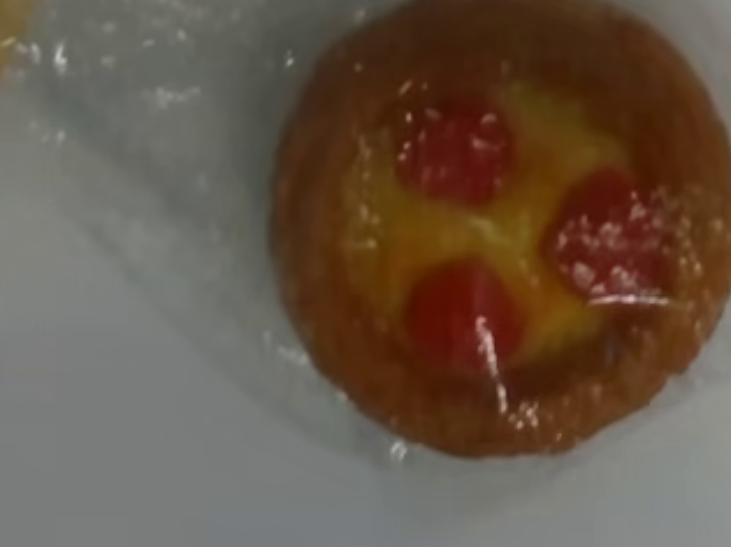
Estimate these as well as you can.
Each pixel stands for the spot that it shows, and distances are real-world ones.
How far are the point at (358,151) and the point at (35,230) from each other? roughly 6.8 cm
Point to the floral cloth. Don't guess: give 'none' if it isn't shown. none
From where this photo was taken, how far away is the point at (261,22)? roughly 23.6 cm
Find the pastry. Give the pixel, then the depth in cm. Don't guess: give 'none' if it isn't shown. (507,214), 20.9 cm
